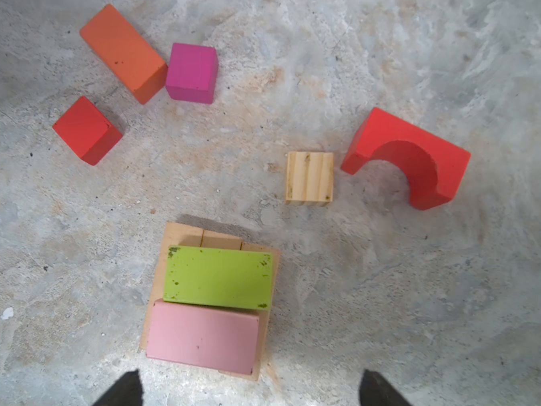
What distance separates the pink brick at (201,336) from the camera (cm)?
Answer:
That's 14.8cm.
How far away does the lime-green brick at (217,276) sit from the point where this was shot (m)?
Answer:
Approximately 0.151m.
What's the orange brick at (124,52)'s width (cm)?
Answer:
That'd be about 3.0cm.
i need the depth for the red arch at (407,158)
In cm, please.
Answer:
About 16.8cm.
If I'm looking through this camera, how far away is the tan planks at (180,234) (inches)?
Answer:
It's 6.7in away.
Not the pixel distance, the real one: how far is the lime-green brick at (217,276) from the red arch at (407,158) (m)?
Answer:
I'd say 0.135m.
